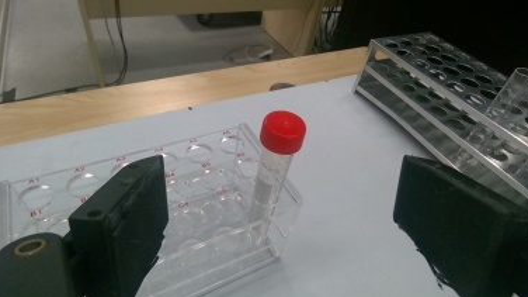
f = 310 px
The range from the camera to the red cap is 14 centimetres.
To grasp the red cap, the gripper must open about 2 centimetres.
